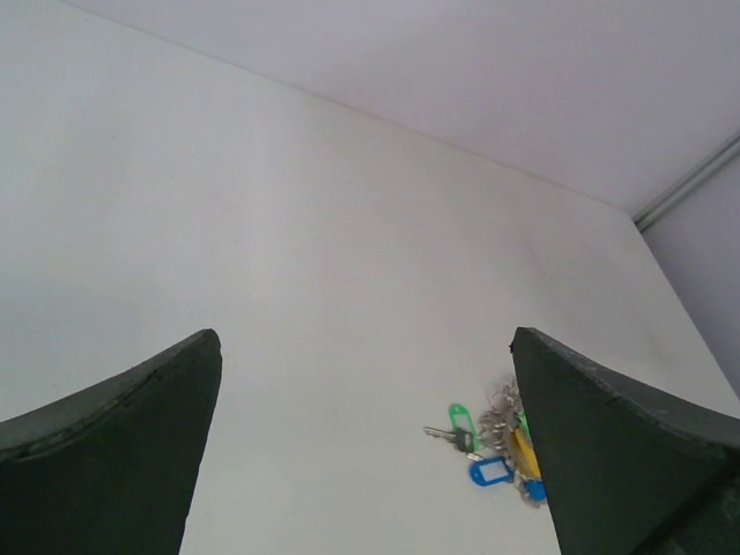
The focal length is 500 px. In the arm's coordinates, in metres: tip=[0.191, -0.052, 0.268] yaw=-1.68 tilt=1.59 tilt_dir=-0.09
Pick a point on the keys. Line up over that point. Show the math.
Keys: at (461, 424)
Where the gripper would land: (195, 541)
Offset right in the picture ≈ 0.228 m
Offset up in the picture ≈ 0.129 m
Picture right, in the arm's axes = (cos(yaw), sin(yaw)) = (cos(-1.68), sin(-1.68)) = (-0.109, -0.994)
Picture up, in the arm's axes = (-sin(yaw), cos(yaw)) = (0.994, -0.109)
Move = offset right × picture right + offset up × picture up = 0.228 × (-0.109, -0.994) + 0.129 × (0.994, -0.109) = (0.103, -0.241) m
Goal = tip + move = (0.191, -0.052) + (0.103, -0.241) = (0.294, -0.293) m
Length of the move = √(0.103² + (-0.241)²) = 0.262 m
Lined up before the move (within 0.02 m)? 0.262 ≥ 0.02, so no
